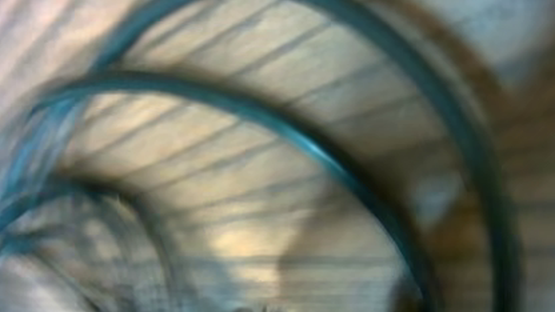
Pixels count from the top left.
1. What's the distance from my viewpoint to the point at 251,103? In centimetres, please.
9.0 centimetres
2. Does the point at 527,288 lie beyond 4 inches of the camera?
Nope
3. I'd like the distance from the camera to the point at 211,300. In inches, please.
5.1 inches
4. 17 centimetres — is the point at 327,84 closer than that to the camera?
Yep
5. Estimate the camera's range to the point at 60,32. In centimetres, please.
11.2 centimetres
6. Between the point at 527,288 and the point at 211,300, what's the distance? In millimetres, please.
88 millimetres
